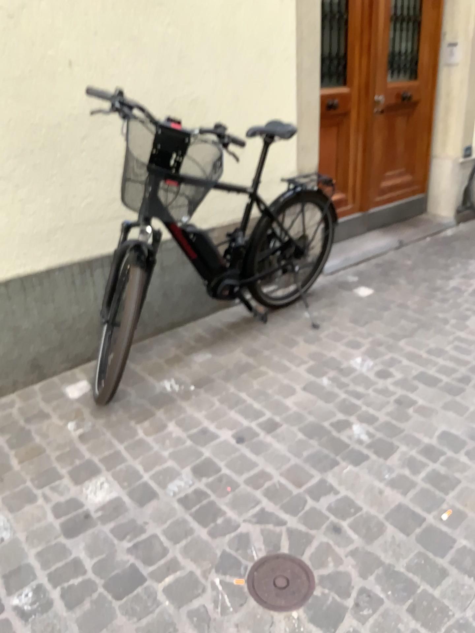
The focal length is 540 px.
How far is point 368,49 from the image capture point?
3639 millimetres

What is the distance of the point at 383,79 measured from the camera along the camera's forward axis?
388 cm

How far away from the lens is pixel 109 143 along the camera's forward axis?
7.89ft

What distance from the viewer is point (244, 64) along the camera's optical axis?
273cm

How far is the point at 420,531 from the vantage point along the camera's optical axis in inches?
64.3

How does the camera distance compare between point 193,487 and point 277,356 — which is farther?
point 277,356

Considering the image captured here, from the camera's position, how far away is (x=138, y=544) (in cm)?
163

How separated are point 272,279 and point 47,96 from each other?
1.45m

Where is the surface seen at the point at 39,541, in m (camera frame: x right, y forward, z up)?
(-0.62, 1.67, -0.71)

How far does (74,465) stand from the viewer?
1.97 m

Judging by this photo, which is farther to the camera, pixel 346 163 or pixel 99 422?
pixel 346 163

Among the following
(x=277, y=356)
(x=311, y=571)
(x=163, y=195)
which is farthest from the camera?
(x=277, y=356)

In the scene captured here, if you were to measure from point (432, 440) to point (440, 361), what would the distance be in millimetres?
601

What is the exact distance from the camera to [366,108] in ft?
12.5

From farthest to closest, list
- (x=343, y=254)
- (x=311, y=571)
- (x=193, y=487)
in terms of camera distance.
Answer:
(x=343, y=254)
(x=193, y=487)
(x=311, y=571)

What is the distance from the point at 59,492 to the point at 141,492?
0.94 feet

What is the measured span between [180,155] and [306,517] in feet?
4.36

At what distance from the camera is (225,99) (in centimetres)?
271

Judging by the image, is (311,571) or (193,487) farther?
(193,487)

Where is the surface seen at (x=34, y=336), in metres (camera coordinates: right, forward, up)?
(-0.92, 2.42, -0.10)

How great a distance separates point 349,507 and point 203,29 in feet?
7.18

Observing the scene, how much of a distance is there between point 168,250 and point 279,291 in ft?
2.59

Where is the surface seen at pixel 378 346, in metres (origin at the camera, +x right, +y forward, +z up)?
(0.70, 2.67, -0.16)
